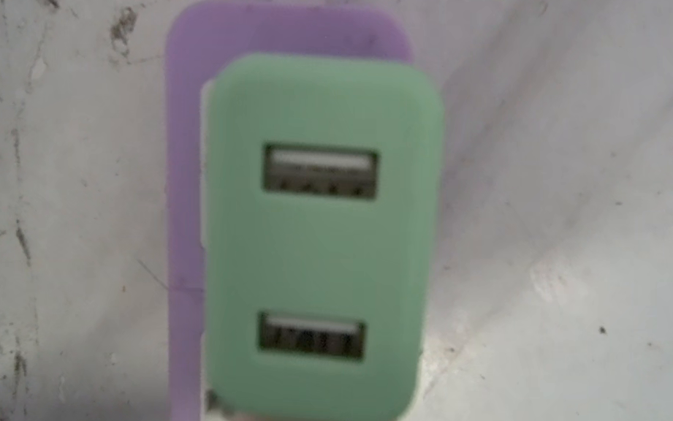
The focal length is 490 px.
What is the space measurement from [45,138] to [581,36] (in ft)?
0.46

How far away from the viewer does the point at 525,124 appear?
125 mm

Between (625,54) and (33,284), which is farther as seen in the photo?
(33,284)

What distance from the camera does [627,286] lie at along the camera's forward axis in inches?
5.27

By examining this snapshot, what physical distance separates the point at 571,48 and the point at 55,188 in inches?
5.49

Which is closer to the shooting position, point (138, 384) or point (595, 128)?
point (595, 128)

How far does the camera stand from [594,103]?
0.12 meters

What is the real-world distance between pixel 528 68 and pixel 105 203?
116 mm

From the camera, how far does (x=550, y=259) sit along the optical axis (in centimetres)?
13.3

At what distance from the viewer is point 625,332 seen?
0.448 ft

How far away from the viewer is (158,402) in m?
0.15

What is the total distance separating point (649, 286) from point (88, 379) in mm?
160

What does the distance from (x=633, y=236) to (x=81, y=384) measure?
0.527ft

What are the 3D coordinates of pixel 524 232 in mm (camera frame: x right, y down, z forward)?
(49, 5, 132)

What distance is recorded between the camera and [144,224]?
0.14m

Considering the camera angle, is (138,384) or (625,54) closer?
(625,54)

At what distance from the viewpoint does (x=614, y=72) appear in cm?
12.2

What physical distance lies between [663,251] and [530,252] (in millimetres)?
33

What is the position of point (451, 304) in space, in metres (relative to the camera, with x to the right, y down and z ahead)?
(0.031, 0.024, 0.137)

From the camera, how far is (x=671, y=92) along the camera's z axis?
12.2 centimetres

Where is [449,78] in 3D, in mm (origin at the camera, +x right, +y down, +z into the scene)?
(28, -31, 123)
